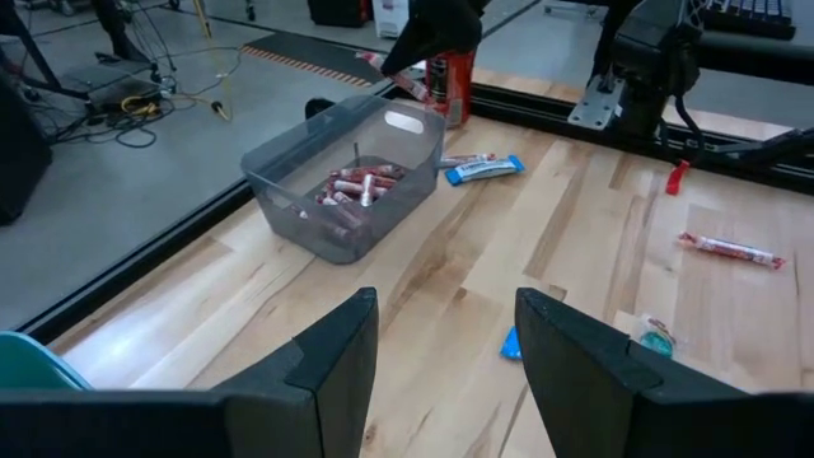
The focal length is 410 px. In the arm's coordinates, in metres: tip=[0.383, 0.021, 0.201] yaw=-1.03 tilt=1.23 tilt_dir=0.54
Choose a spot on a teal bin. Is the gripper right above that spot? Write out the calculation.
Teal bin: pixel (34, 369)
Spot straight below the gripper: below the image
Error right in the image ≈ -0.247 m
Error up in the image ≈ 0.072 m
Image right, in the arm's axes = (cos(yaw), sin(yaw)) = (cos(-1.03), sin(-1.03)) = (0.515, -0.857)
Image up, in the arm's axes = (-sin(yaw), cos(yaw)) = (0.857, 0.515)
Move = error right × image right + error up × image up = -0.247 × (0.515, -0.857) + 0.072 × (0.857, 0.515) = (-0.066, 0.249) m
Goal = tip + move = (0.383, 0.021) + (-0.066, 0.249) = (0.317, 0.270) m
Distance to move = √((-0.066)² + 0.249²) = 0.258 m
Lined up (within 0.02 m)? 0.258 ≥ 0.02, so no
